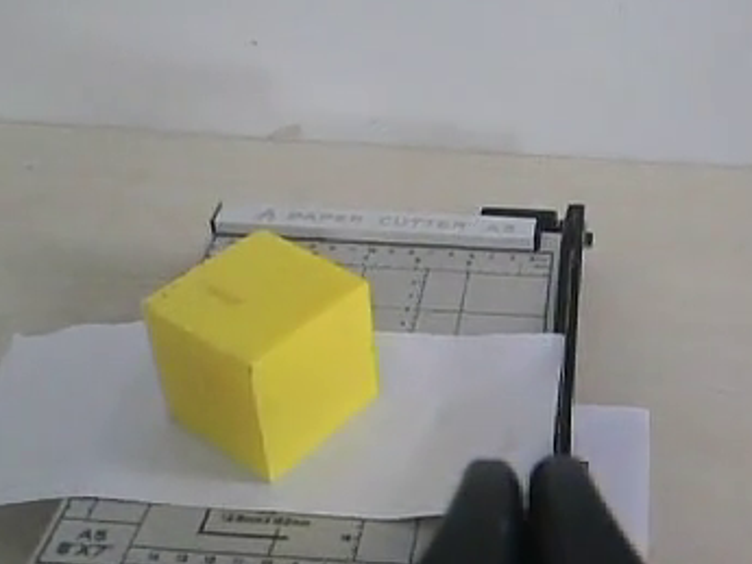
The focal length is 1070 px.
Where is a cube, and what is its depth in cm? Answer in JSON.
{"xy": [262, 336], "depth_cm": 39.3}
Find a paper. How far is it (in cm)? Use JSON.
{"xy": [68, 419], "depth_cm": 44.8}
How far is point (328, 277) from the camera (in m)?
0.422
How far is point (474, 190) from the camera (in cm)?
65.3
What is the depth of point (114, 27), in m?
0.670
